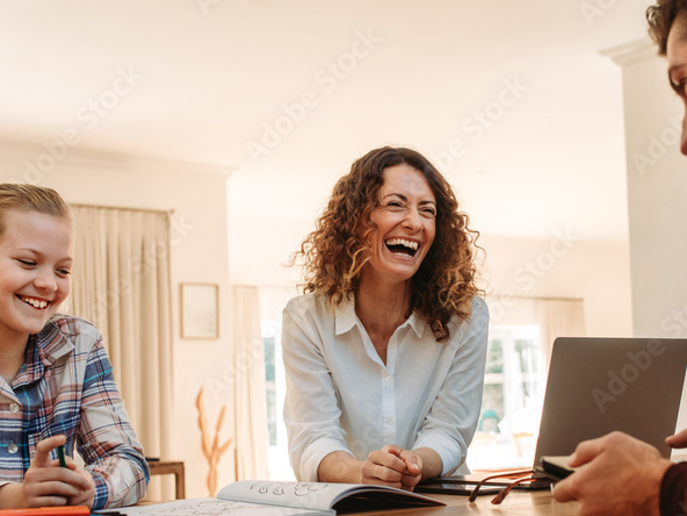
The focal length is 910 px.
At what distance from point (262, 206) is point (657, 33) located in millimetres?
7423

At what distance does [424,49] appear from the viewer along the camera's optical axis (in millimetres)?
4546

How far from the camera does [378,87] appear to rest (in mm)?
5099

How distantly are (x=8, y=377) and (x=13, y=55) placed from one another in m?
3.33

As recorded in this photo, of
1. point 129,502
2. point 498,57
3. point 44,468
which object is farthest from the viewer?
point 498,57

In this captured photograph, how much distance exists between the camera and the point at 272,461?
923 cm

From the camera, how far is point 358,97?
5255 mm

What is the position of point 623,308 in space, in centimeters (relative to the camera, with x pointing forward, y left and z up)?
(1147, -360, -65)

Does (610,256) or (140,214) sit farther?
(610,256)

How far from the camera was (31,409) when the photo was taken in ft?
5.41

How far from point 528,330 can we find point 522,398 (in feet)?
2.80

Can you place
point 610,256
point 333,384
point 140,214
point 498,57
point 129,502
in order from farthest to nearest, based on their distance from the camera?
point 610,256 → point 140,214 → point 498,57 → point 333,384 → point 129,502

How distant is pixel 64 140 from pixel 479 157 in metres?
2.91

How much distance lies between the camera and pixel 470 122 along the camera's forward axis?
5.81m

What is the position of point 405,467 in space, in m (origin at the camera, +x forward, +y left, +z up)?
(1.52, -0.11, -0.36)

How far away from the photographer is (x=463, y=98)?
17.5ft

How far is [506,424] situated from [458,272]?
363 inches

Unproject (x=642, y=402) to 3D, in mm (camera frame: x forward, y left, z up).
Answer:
(1522, -512, -247)

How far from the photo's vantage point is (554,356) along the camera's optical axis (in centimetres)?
165

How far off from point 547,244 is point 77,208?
6176mm

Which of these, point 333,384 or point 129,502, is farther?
point 333,384

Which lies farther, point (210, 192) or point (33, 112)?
point (210, 192)

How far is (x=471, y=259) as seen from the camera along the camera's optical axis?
2.26 m
